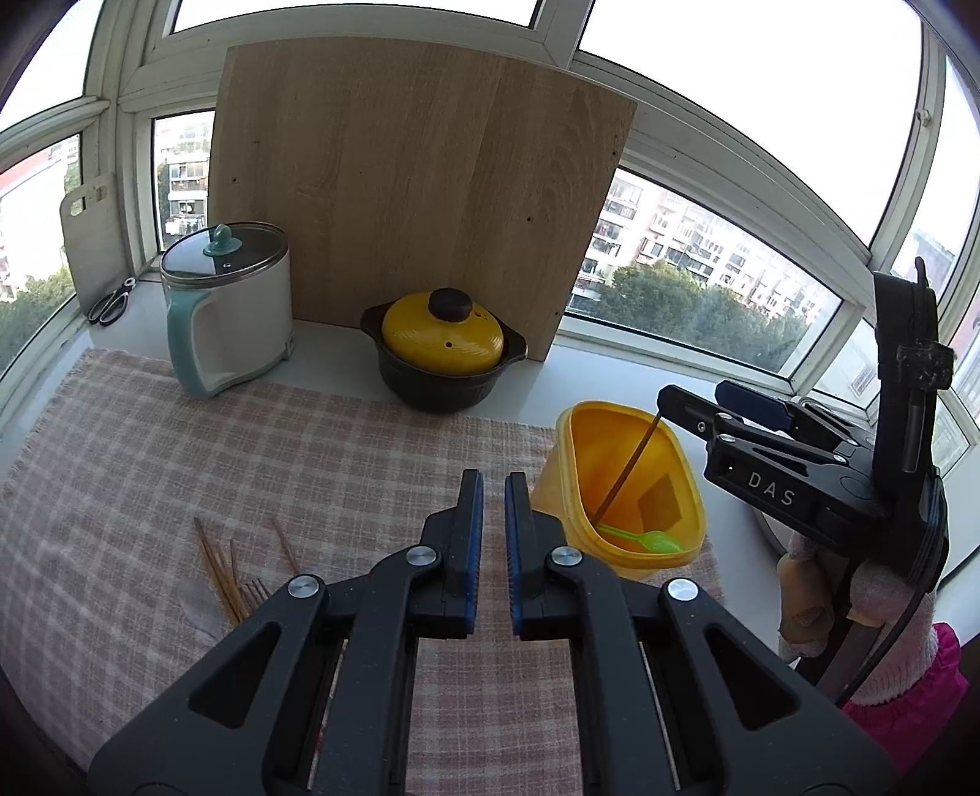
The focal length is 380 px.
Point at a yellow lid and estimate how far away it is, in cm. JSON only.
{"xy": [440, 332], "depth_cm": 40.2}
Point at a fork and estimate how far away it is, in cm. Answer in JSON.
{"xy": [253, 589], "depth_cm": 23.9}
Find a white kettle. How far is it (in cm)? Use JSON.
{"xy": [226, 275], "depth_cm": 29.8}
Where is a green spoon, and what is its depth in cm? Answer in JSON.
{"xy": [655, 540], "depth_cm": 25.2}
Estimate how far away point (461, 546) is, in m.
0.084
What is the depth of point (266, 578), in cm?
25.1
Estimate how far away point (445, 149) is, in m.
0.388
